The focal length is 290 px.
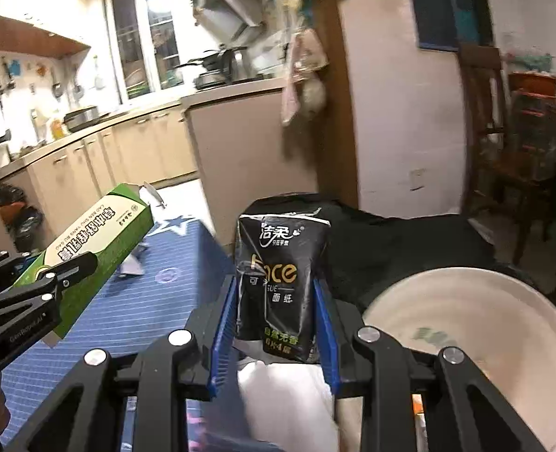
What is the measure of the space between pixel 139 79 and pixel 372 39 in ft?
8.683

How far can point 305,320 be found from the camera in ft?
0.348

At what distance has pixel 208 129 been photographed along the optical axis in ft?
3.541

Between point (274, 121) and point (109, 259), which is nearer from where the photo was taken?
point (109, 259)

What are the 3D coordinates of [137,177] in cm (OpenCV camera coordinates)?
(-135.3, -45.5, 247.2)

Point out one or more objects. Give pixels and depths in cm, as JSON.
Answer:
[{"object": "bucket", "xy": [504, 325], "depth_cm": 24.6}, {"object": "black tissue pack", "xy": [282, 279], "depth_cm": 11.2}, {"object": "blue table", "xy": [143, 306], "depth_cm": 39.2}]

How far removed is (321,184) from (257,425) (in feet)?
3.323

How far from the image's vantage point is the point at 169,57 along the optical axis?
2.503 m

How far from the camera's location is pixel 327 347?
7.8 centimetres

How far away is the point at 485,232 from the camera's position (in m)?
1.187

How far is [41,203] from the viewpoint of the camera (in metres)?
0.982

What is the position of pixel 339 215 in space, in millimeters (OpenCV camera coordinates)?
(201, -34, 914)

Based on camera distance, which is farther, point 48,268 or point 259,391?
point 259,391

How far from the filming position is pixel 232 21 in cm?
155.6

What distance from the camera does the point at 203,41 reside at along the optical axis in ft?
7.894

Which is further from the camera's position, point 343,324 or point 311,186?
point 311,186

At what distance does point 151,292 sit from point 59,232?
112.3 cm

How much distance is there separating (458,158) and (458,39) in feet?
1.923
